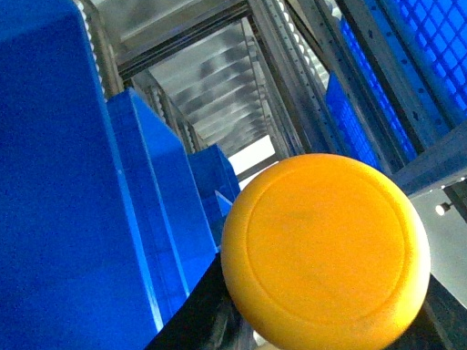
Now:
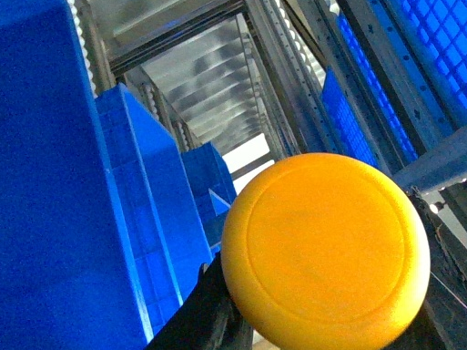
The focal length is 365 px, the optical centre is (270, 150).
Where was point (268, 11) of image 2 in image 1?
[272, 15]
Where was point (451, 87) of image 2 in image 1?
[448, 89]
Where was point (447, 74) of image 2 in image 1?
[444, 77]
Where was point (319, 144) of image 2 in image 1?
[324, 145]
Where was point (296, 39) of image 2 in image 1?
[300, 42]
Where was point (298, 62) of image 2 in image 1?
[302, 65]
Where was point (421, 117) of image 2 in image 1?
[419, 118]
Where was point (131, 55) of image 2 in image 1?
[138, 59]
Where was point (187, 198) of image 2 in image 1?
[193, 199]
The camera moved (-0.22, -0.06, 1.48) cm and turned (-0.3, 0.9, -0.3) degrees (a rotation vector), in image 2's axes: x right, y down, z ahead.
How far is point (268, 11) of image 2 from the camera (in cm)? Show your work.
Same point in image 1: (272, 15)
Lens distortion: small
Corrected for the turn = (272, 15) rotated by (0.3, -0.9, 0.3) degrees = (267, 13)
Parallax in y = 13 - 11 = 2 px, too small to triangulate
Estimated depth ≈ 97.4 cm
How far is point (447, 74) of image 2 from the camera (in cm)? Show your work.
Same point in image 1: (444, 77)
Lens distortion: small
Corrected for the turn = (444, 77) rotated by (0.3, -0.9, 0.3) degrees = (438, 76)
Parallax in x = 438 - 447 = -9 px, too small to triangulate
Estimated depth ≈ 36.0 cm
